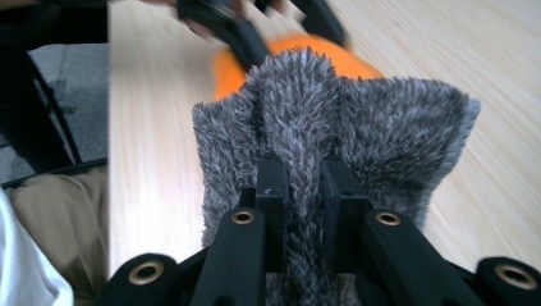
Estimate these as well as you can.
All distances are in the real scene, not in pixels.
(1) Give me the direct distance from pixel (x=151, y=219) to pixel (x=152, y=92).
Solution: Close to 13.5cm.
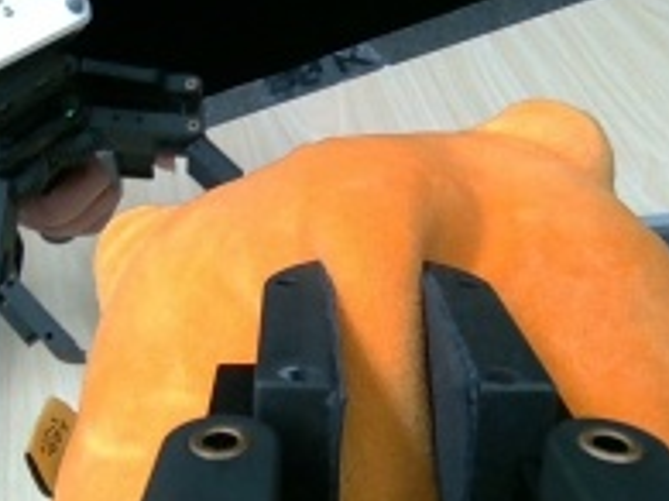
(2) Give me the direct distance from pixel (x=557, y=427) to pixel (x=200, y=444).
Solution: Close to 3.4cm.
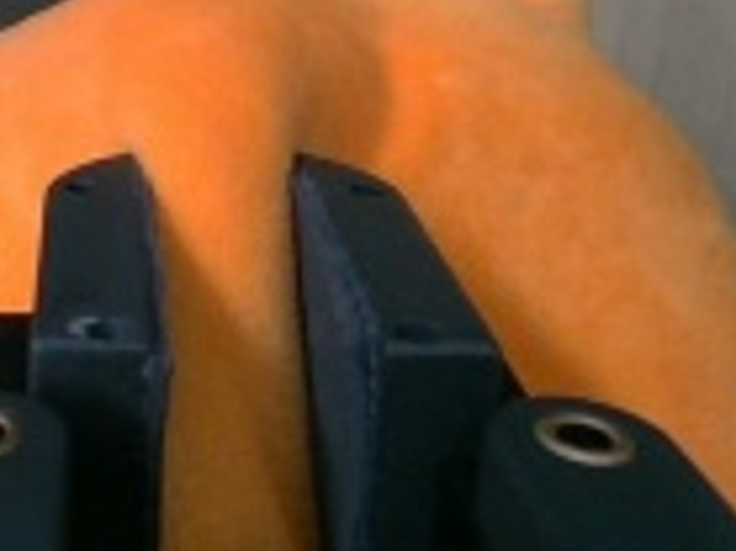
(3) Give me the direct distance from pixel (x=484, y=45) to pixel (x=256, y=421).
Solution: Close to 4.3cm.
